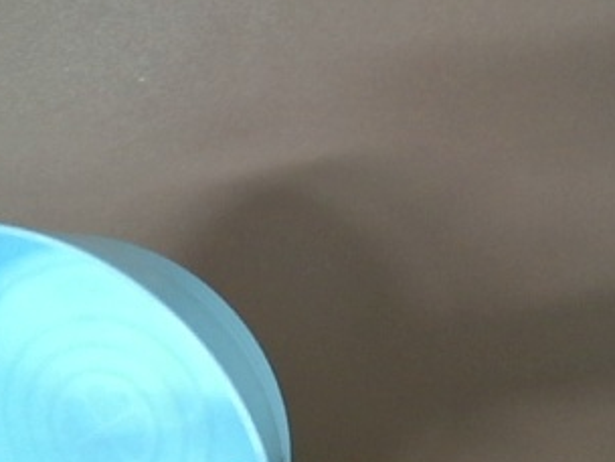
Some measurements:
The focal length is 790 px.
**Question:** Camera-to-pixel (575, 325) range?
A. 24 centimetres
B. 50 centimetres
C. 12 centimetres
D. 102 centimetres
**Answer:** A. 24 centimetres

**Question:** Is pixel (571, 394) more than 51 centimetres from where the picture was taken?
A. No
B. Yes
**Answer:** A. No

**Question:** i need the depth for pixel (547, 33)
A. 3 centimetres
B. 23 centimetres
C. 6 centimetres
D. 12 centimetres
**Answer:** B. 23 centimetres

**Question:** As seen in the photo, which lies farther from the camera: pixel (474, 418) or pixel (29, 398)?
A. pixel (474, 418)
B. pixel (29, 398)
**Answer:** A. pixel (474, 418)

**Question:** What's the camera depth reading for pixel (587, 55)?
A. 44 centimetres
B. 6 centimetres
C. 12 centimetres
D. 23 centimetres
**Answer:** D. 23 centimetres

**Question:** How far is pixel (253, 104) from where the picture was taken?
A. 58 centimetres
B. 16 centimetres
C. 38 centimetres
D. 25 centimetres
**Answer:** D. 25 centimetres

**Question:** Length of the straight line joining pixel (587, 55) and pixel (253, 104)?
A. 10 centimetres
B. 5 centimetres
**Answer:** A. 10 centimetres

